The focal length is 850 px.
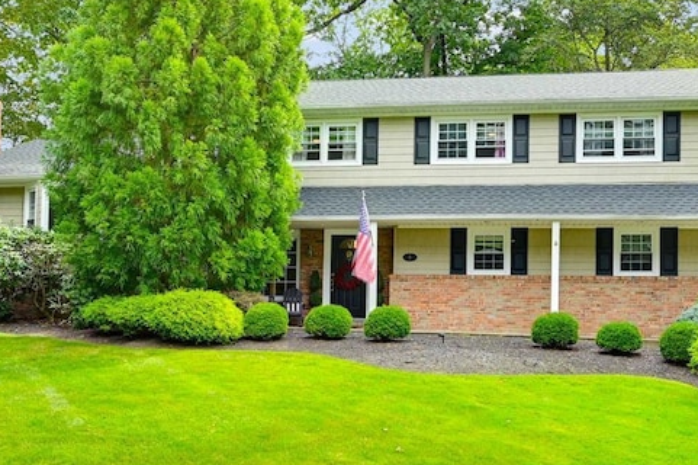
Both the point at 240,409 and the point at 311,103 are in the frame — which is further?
the point at 311,103

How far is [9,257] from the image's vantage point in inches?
681

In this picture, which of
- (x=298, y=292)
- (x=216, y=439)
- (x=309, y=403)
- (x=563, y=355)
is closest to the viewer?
(x=216, y=439)

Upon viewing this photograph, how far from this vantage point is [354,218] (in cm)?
1903

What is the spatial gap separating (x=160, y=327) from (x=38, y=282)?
4552 mm

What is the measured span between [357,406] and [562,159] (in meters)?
11.7

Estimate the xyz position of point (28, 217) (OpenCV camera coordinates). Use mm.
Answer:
(-8530, -405, 22495)

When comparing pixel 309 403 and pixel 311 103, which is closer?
pixel 309 403

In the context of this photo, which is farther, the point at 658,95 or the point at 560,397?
the point at 658,95

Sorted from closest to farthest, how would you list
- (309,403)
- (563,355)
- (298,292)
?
(309,403), (563,355), (298,292)

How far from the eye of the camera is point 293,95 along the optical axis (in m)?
17.9

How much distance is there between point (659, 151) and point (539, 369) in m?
8.17

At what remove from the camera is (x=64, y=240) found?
16802 millimetres

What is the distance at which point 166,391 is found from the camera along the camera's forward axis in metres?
10.8

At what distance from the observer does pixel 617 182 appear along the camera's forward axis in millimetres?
19699

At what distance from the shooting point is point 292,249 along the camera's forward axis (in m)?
21.3

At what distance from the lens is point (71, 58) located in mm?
16893

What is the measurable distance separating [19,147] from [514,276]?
1529 centimetres

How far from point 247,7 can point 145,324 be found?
652cm

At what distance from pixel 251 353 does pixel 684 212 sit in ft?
32.2

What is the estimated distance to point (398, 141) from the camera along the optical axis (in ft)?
68.4

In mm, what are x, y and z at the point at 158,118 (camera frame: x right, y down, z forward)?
(-3589, -2151, 15977)

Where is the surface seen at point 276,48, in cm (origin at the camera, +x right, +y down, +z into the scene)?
(-149, -377, 1738)
